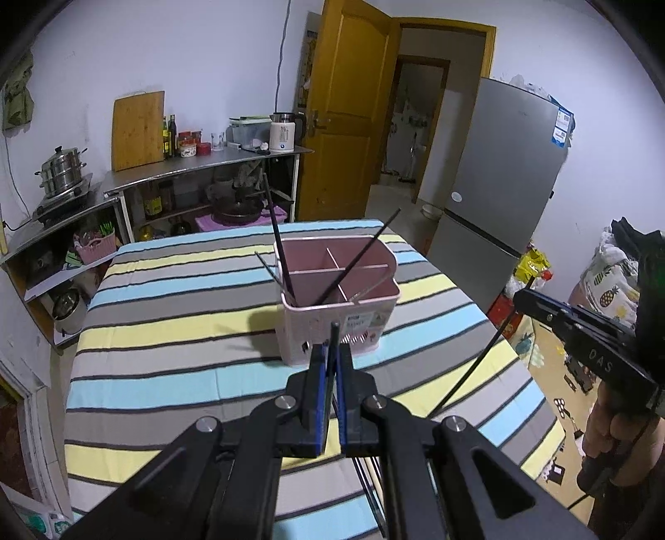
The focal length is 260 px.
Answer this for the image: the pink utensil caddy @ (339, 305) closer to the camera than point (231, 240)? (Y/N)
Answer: Y.
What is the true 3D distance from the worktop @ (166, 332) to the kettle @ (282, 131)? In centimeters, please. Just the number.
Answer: 126
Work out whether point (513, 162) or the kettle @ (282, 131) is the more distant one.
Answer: kettle @ (282, 131)
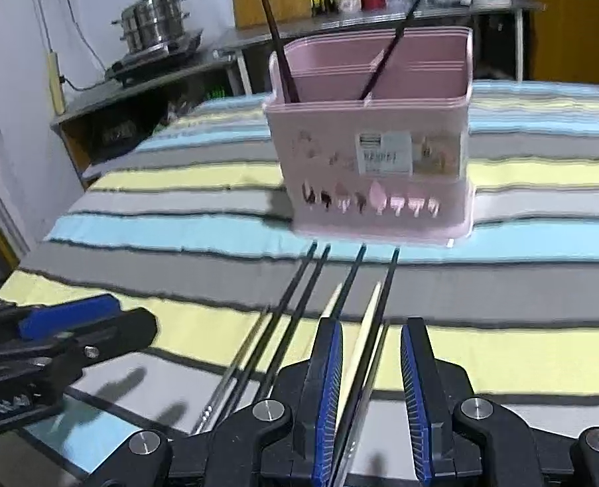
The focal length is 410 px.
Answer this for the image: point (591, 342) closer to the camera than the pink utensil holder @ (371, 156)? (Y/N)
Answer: Y.
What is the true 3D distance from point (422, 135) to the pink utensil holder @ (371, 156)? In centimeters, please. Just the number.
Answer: 4
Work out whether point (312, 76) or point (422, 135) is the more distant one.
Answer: point (312, 76)
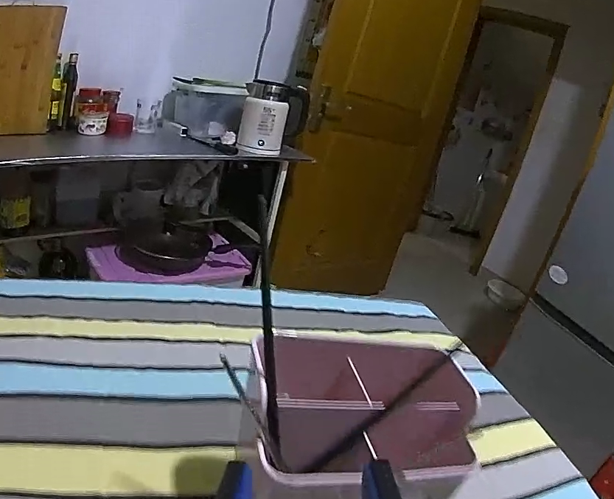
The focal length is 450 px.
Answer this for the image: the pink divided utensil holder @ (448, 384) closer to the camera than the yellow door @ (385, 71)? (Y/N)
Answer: Y.
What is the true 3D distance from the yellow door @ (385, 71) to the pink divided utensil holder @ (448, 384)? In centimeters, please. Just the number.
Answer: 165
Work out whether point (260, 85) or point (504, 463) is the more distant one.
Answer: point (260, 85)
